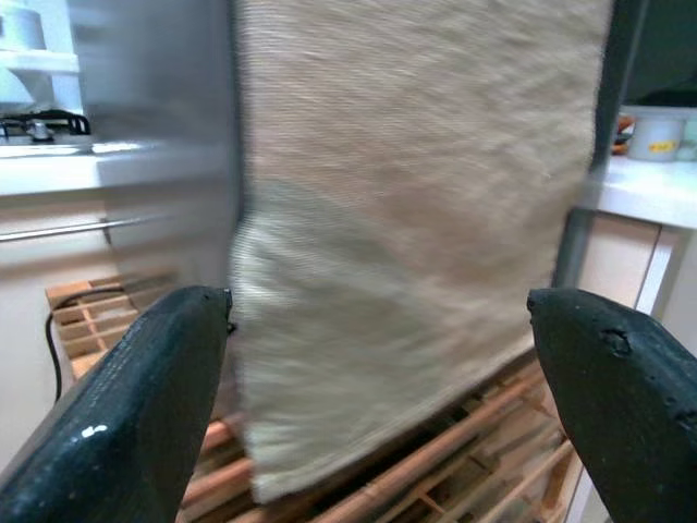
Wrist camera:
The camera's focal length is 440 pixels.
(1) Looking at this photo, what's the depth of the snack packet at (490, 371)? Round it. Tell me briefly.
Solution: I can't answer that: there isn't a snack packet in the photo.
